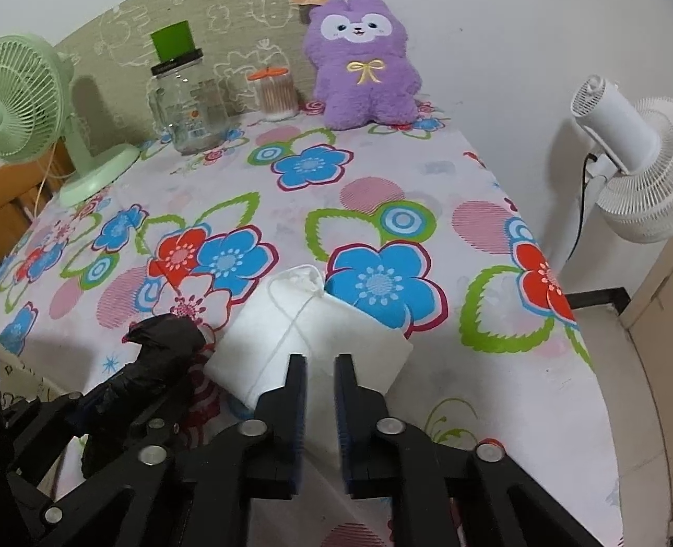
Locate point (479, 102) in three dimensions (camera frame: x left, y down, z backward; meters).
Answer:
(-0.258, -0.305, -0.475)

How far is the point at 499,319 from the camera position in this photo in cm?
17.3

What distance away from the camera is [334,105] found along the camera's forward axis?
1.163 feet

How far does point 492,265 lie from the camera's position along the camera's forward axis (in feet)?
0.658

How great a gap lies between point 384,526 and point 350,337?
3.61 inches

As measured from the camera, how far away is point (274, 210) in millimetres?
269

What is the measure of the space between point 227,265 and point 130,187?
0.272 meters

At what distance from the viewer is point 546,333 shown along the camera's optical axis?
0.528ft

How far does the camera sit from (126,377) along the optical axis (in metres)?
0.122

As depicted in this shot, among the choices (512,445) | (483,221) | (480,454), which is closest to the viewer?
(480,454)

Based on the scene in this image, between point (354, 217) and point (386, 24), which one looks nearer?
point (354, 217)

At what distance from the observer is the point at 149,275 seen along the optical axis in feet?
0.766

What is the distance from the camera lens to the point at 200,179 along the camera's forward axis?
335mm

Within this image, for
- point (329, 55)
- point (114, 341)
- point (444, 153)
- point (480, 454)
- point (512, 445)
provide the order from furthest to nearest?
point (329, 55) → point (444, 153) → point (114, 341) → point (512, 445) → point (480, 454)

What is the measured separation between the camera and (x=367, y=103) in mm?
348

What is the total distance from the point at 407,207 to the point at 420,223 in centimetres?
2.2

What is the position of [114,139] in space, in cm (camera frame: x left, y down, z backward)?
(44.1, -27.6, -49.4)

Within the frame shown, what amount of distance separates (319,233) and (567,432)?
0.696 ft

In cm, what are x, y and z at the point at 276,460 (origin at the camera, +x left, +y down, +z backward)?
(1.4, 4.5, -6.7)

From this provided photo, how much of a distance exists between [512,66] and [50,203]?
0.884 metres

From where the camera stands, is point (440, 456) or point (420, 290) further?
point (420, 290)

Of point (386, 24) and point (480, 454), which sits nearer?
point (480, 454)

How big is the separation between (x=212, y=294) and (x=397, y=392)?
0.139 meters
